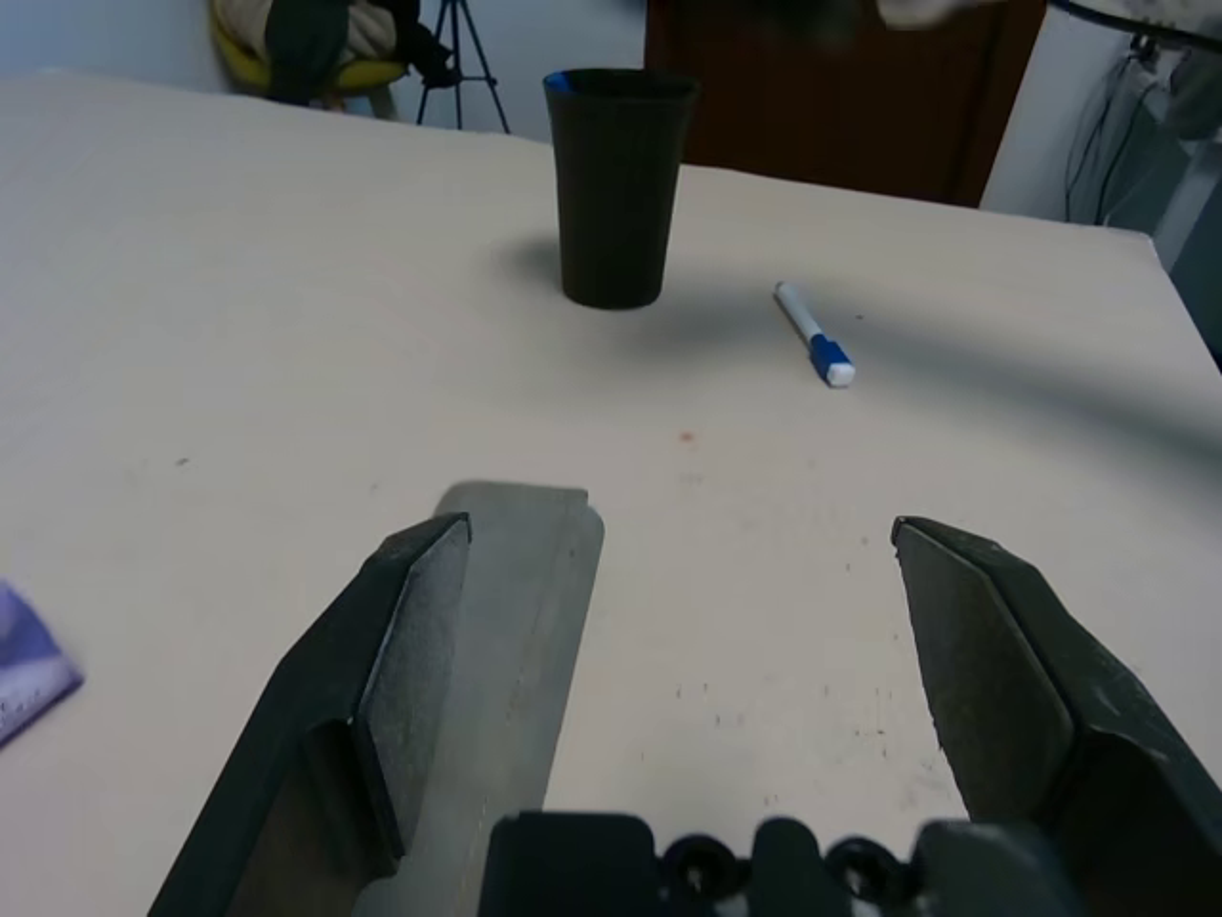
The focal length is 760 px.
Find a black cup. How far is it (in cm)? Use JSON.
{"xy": [617, 119], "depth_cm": 36.1}
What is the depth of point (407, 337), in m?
0.40
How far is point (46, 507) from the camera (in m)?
0.28
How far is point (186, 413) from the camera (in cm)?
33.5
